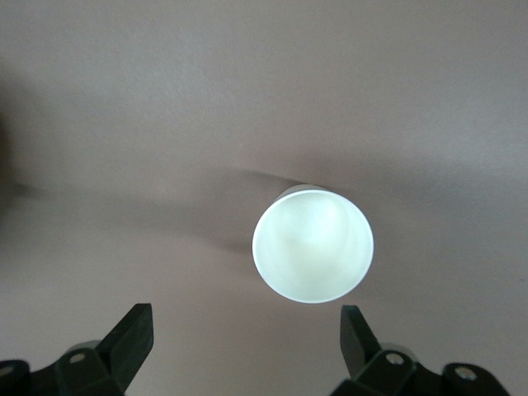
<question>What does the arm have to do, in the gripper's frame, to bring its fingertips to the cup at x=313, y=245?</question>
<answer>Right by 5.1 cm, up by 1.4 cm, forward by 11.8 cm</answer>
